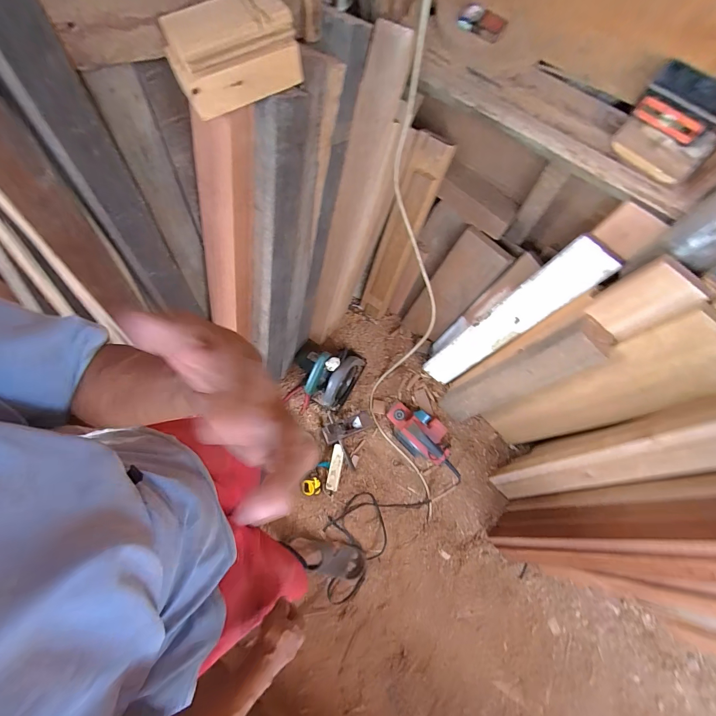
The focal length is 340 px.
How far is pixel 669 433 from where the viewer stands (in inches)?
27.25

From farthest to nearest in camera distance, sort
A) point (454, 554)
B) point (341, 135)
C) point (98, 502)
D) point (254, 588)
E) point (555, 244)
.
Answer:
point (454, 554), point (555, 244), point (341, 135), point (254, 588), point (98, 502)

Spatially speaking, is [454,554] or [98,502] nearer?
[98,502]

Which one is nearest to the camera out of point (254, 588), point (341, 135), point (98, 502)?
point (98, 502)

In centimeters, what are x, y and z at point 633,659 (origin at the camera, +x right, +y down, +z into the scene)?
(83.5, 91.2, 102.1)

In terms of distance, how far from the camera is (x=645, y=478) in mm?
778

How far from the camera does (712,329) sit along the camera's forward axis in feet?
2.001

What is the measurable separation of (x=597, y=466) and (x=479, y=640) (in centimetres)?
69.2

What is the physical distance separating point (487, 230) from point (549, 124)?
0.302m

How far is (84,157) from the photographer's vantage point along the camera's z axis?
1.728 feet

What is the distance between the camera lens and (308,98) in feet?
1.909

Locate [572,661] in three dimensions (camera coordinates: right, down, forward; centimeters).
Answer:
(66.3, 94.0, 104.3)

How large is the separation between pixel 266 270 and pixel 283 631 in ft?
2.311

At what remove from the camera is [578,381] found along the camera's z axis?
0.876 meters

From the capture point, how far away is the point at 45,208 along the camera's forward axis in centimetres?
58.1

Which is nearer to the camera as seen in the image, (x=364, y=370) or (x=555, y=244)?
(x=555, y=244)

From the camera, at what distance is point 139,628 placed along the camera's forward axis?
1.010 feet

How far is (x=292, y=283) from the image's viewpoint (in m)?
0.917

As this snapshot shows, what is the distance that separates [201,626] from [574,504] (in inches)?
36.46

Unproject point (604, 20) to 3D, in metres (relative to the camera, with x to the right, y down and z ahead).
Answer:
(0.471, -0.645, 0.644)

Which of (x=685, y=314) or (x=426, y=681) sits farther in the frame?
(x=426, y=681)

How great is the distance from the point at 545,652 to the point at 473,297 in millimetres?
1146

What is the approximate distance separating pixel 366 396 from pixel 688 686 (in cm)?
129.1
